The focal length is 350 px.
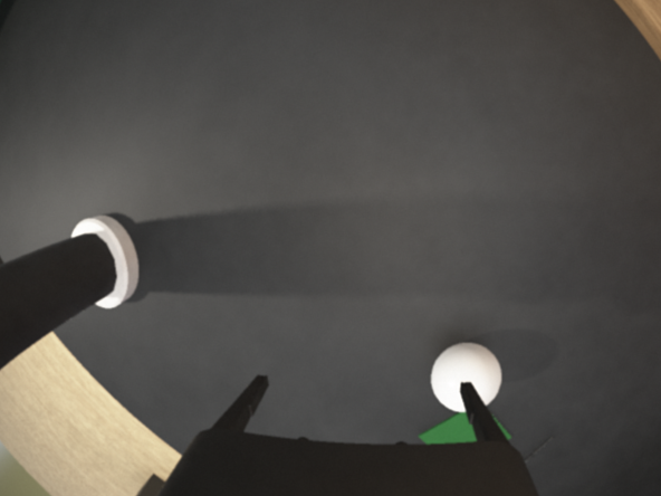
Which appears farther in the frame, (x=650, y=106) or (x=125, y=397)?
(x=125, y=397)

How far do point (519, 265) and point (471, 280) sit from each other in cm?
4.2

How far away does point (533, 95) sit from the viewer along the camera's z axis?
0.694 feet

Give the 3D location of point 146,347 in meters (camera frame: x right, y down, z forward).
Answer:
(-0.200, 0.103, 0.326)

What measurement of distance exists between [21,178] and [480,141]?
0.51m

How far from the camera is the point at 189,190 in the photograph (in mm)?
274

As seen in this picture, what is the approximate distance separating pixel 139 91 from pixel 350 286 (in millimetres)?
258

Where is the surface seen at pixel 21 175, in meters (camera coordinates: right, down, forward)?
(-0.393, -0.090, 0.309)

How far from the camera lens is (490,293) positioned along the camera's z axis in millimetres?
254

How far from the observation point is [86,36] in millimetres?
255

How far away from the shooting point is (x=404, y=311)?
269 millimetres

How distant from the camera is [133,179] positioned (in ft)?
0.92

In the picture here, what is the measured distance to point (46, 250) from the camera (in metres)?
0.22

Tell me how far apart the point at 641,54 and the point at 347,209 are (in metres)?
0.30

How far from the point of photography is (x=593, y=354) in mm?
251

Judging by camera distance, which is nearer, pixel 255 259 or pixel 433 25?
pixel 433 25
